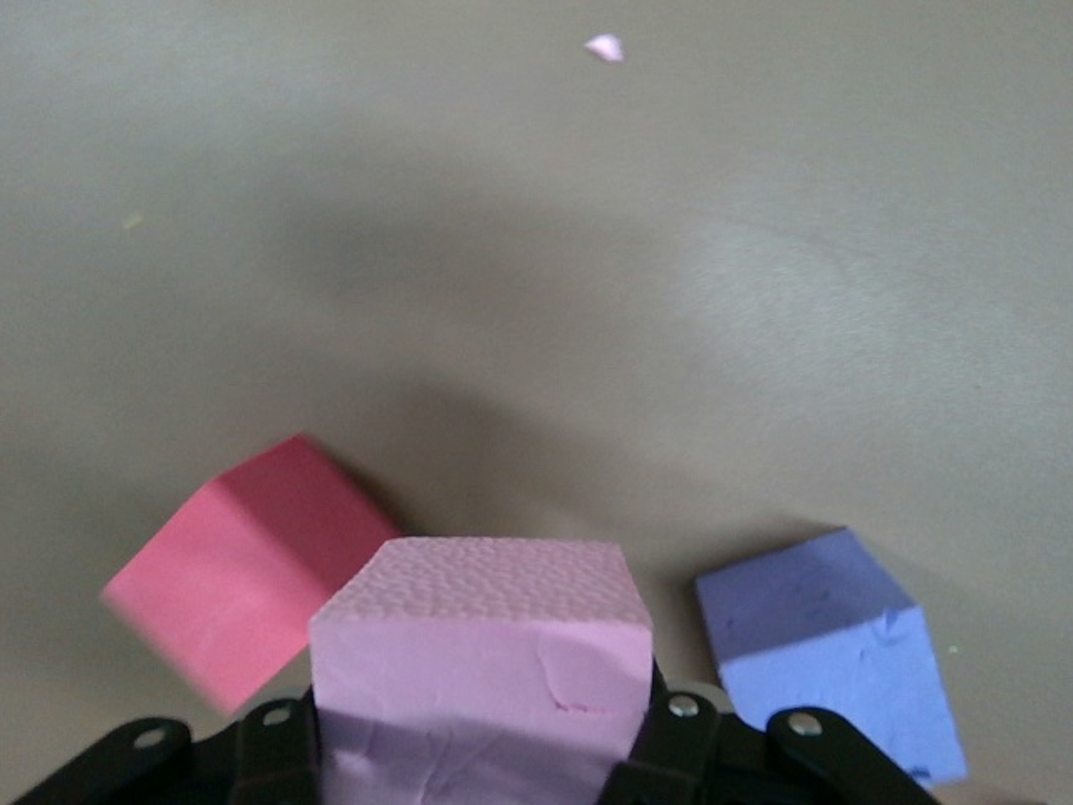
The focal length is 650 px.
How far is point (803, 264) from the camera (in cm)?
22.5
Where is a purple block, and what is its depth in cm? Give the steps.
Position in the image: (830, 648)
Edges: (733, 702), (933, 645)
Size in the image = √((933 − 733)² + (702 − 645)²) = 208 px
True size ≈ 6.1 cm
Distance from the camera = focal length × true size / size in the image = 650 × 6.1 / 208 = 19.1 cm
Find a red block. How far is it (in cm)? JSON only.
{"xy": [235, 587], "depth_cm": 20.5}
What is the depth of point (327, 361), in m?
0.250
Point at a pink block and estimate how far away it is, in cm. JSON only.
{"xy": [478, 673], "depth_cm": 10.9}
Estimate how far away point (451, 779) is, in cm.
11.0
